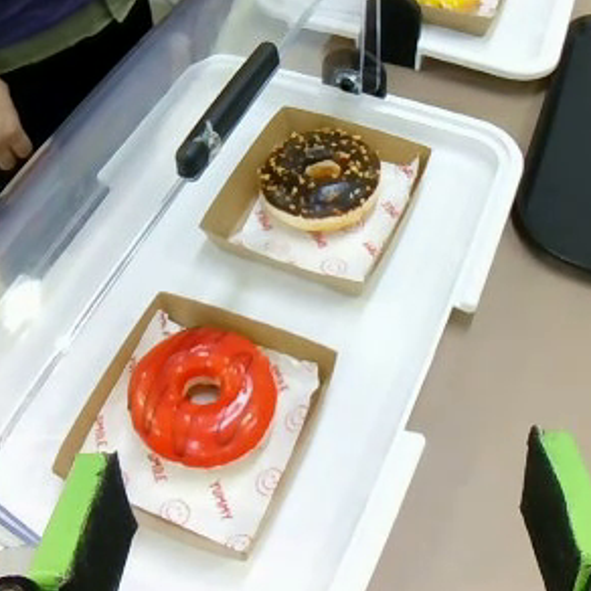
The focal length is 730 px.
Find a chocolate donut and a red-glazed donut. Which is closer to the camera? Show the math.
Chocolate donut: at (320, 177), depth ≈ 55.2 cm
Red-glazed donut: at (195, 434), depth ≈ 41.8 cm
Compare the depths: 41.8 < 55.2
Answer: red-glazed donut
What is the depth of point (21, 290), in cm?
32.1
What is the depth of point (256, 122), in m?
0.623
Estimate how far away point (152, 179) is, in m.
0.357
